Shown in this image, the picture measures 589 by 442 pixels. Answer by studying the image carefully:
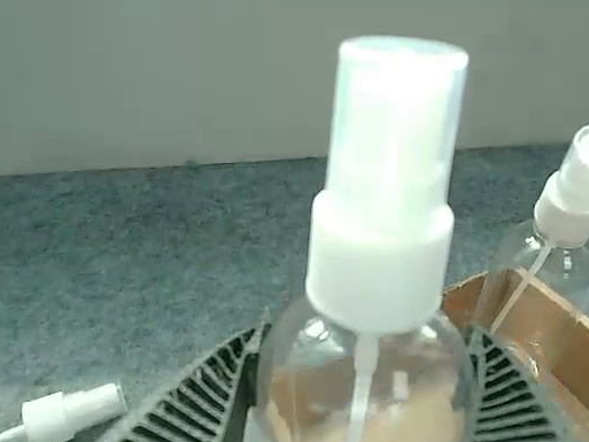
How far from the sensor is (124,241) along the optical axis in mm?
341

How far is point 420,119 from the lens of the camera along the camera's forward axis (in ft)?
0.221

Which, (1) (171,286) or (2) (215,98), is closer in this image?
(1) (171,286)

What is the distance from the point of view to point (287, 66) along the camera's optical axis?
1.192 feet

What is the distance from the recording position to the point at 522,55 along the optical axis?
372 millimetres

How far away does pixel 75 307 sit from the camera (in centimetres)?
30.2

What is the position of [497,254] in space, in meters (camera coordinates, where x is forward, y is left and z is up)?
(0.221, -0.088, -0.014)

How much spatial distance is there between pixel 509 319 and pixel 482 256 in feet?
0.342

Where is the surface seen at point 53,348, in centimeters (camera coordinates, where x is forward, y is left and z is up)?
(28.1, 12.8, -6.8)

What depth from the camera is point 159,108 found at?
1.238 ft

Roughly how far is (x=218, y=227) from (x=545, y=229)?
21.7cm

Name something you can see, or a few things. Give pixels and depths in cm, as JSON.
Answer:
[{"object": "box", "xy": [582, 357], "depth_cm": 23.9}, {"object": "capped bottle", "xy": [358, 421], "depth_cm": 8.5}]

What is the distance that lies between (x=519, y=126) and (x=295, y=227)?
207 mm

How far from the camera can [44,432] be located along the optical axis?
0.227 metres

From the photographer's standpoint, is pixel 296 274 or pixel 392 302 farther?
pixel 296 274

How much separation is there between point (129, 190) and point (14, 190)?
0.269 feet

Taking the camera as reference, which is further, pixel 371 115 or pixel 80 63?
pixel 80 63

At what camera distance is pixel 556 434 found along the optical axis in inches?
3.08
